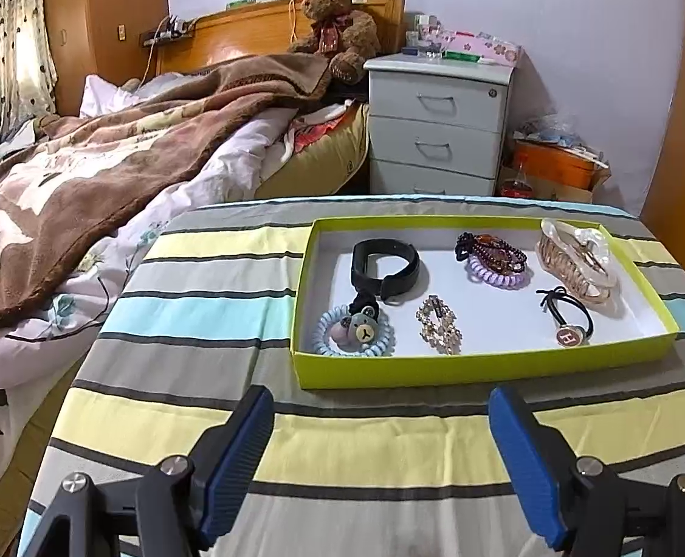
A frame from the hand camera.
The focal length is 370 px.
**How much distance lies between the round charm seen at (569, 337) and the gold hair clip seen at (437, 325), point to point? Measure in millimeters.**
95 mm

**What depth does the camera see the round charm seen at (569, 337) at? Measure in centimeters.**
22.2 cm

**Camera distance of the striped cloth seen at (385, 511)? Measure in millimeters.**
162 mm

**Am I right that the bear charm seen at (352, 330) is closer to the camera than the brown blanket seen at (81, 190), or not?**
yes

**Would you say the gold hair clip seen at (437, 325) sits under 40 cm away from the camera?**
yes

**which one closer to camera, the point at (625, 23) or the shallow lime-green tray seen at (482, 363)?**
the shallow lime-green tray seen at (482, 363)

